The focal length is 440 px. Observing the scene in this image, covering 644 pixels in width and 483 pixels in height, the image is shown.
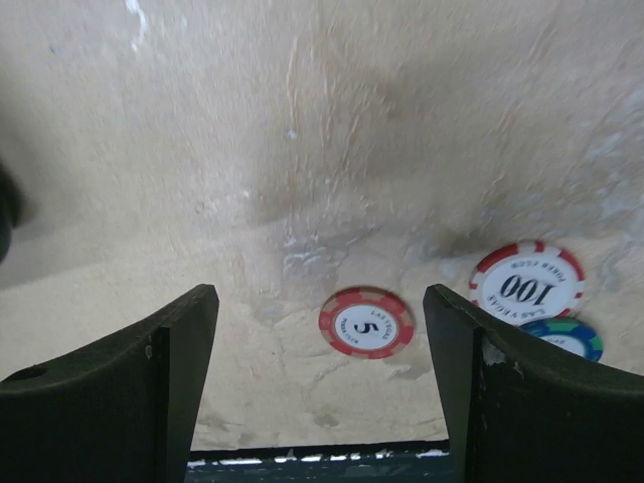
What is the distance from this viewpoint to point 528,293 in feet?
0.53

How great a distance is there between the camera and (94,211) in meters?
0.17

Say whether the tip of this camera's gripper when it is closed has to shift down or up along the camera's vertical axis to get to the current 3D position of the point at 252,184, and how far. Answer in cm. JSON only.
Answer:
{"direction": "up", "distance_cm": 3.8}

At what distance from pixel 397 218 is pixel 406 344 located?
0.205ft

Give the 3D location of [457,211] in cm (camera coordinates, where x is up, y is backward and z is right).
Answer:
(1.0, -15.0, 4.6)

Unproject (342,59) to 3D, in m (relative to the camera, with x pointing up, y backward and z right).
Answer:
(0.053, -0.128, 0.006)

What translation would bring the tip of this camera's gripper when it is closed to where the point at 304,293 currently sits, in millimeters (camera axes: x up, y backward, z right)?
(-4, -33, -7)

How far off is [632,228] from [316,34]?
4.70 inches

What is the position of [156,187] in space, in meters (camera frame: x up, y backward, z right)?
(0.020, -0.163, -0.062)

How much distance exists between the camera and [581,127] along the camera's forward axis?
0.13 m

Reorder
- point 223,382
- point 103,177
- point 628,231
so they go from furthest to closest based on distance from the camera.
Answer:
point 223,382 > point 103,177 > point 628,231

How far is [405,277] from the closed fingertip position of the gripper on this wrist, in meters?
0.04

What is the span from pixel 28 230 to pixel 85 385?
150 millimetres

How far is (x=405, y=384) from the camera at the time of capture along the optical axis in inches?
8.08

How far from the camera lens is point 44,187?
0.563 feet

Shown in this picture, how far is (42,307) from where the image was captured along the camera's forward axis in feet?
0.70

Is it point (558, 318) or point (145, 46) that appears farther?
point (558, 318)

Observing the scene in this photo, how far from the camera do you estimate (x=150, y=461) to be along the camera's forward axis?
0.09 meters

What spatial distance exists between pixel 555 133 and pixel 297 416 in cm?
18.4

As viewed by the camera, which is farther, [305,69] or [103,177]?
[103,177]

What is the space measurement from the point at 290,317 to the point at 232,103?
3.70 inches

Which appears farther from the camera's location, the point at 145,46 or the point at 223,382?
the point at 223,382

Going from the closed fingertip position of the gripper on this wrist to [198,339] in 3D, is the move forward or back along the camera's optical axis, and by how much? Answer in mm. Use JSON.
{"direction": "back", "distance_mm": 22}

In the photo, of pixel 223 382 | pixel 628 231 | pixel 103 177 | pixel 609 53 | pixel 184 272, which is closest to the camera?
pixel 609 53

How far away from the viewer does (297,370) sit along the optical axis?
0.694 feet

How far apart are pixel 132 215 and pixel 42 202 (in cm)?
3.9

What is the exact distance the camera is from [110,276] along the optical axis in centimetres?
19.4
